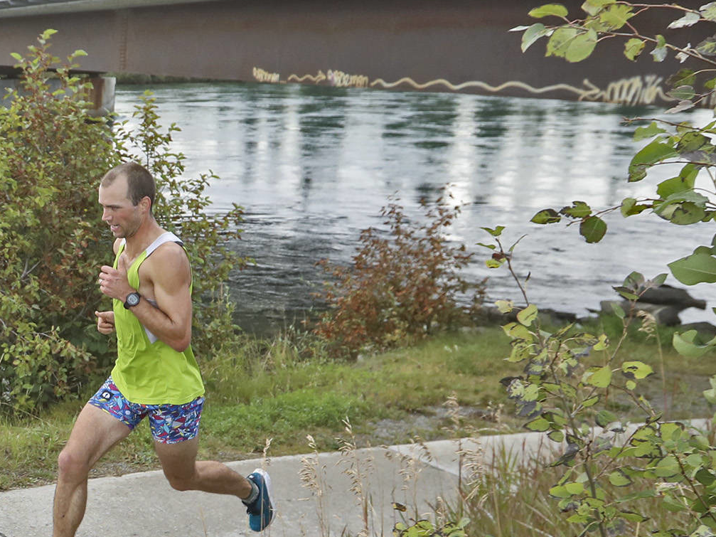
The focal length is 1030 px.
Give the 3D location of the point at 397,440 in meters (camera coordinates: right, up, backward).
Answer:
(0.31, -1.35, -8.08)

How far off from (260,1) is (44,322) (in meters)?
10.6

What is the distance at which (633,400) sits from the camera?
9.49 feet

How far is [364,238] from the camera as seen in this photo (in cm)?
1409

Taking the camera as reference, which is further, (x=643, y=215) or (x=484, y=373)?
(x=643, y=215)

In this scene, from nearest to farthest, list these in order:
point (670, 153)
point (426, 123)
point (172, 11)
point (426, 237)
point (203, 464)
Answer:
point (670, 153), point (203, 464), point (426, 237), point (172, 11), point (426, 123)

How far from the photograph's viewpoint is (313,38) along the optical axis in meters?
17.2

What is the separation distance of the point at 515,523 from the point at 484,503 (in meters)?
0.24

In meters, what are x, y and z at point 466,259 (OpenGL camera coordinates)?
(1.42, 0.12, -13.80)

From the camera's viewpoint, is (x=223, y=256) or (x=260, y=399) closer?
(x=260, y=399)

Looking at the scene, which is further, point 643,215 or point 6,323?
point 643,215

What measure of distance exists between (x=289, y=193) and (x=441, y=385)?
2563cm

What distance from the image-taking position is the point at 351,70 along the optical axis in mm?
16066

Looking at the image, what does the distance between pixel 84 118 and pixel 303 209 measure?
2165 cm

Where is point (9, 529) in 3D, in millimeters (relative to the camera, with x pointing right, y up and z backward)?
(-1809, -1355, -5201)

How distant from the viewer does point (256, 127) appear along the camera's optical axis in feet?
193

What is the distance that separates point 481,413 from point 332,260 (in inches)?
528

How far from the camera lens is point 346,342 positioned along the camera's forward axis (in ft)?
41.9

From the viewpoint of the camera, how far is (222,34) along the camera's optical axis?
19.4 meters

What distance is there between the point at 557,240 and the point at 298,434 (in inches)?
830

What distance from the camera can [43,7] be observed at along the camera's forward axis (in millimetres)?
25123

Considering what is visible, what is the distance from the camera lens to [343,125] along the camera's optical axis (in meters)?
60.5

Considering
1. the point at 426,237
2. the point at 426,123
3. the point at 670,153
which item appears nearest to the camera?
the point at 670,153
